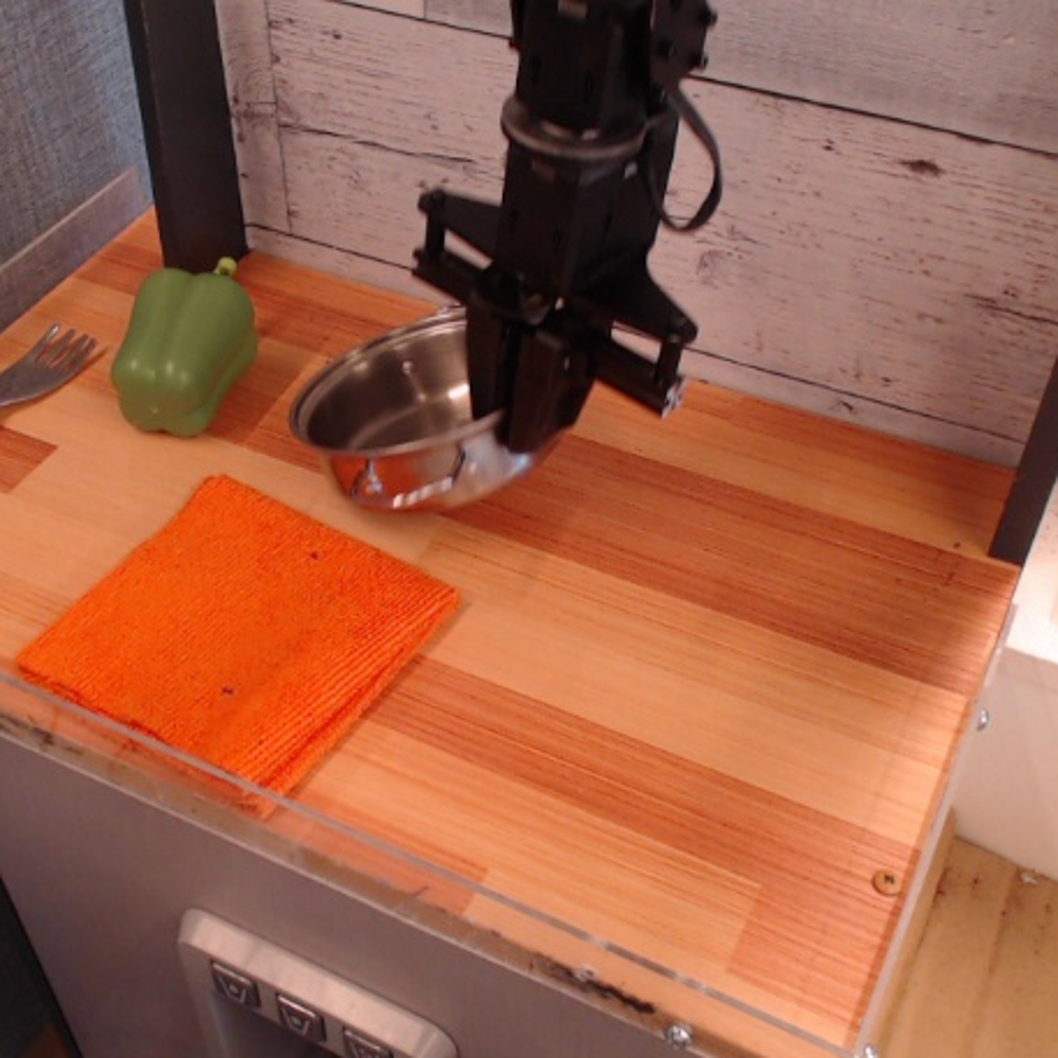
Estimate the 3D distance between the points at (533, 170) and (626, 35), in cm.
4.7
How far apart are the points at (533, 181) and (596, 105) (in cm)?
3.2
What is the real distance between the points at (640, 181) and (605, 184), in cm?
1.9
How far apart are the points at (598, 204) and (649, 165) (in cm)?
2.4
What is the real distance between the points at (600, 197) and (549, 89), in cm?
3.5
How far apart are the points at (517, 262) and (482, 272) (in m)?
0.031
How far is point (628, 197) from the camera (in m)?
0.408
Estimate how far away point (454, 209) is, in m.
0.435
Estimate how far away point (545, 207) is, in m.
0.398
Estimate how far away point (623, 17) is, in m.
0.358
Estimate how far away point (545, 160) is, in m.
0.379
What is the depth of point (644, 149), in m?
0.400
